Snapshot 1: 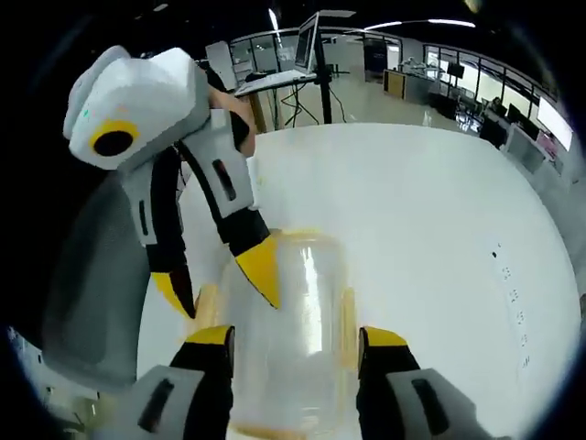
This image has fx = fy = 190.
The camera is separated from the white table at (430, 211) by 264 mm.
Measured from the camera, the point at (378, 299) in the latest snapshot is 200 mm away.
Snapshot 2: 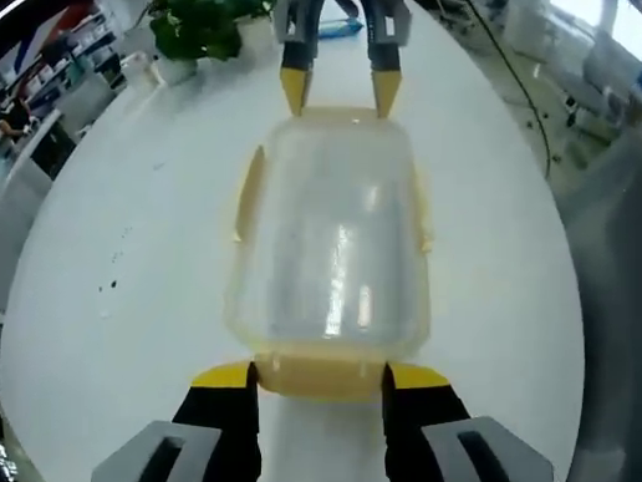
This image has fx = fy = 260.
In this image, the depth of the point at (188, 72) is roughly 537 mm.
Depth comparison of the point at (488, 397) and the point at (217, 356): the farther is the point at (217, 356).
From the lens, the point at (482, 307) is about 214 mm away.
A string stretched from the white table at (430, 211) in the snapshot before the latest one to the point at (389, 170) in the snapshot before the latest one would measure 121 mm.
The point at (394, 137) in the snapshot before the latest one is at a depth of 428 mm.
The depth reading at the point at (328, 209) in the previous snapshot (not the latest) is 293 mm.
